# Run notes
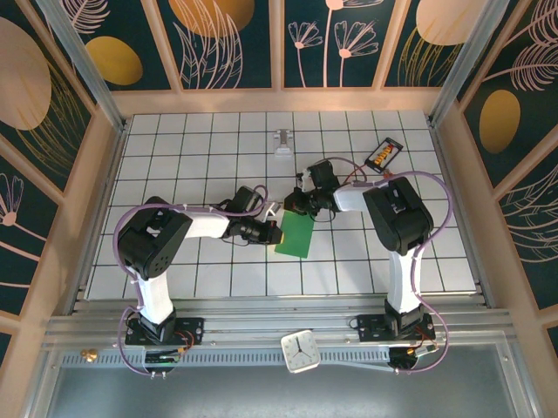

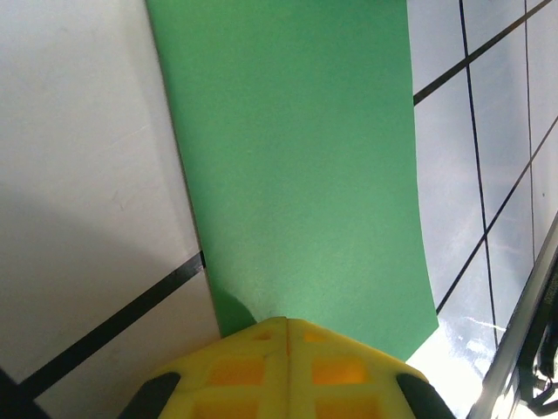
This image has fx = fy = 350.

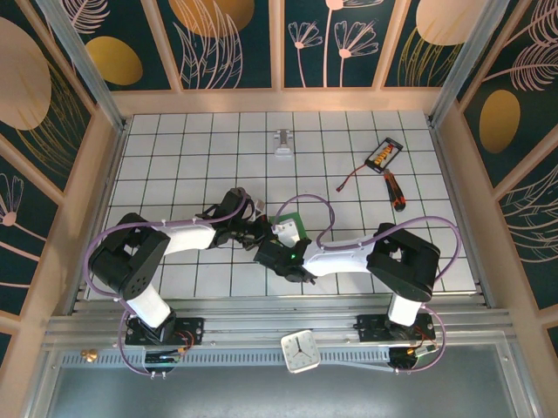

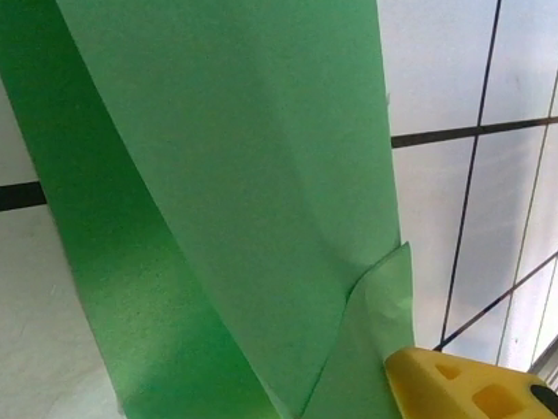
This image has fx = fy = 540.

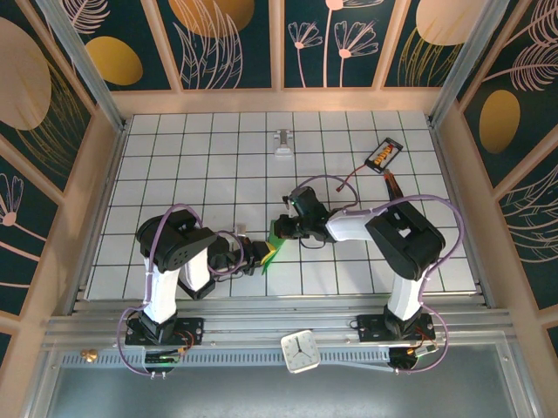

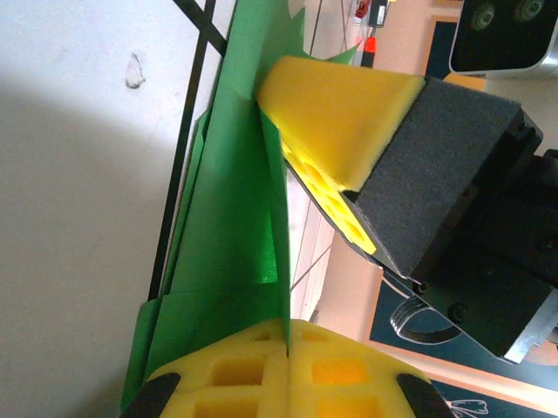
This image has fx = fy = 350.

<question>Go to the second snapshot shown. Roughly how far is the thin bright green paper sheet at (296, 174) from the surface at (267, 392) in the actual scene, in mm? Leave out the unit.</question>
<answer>55</answer>
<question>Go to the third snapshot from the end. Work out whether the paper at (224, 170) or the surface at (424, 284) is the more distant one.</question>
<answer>surface at (424, 284)</answer>
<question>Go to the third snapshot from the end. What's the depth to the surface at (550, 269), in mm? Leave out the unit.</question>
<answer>391</answer>
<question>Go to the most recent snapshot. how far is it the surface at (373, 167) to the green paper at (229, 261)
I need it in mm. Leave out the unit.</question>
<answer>51</answer>
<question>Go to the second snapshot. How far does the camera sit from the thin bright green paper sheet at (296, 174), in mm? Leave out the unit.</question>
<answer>94</answer>
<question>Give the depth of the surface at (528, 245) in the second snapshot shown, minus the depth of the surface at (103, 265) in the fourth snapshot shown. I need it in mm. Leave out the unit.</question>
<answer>180</answer>
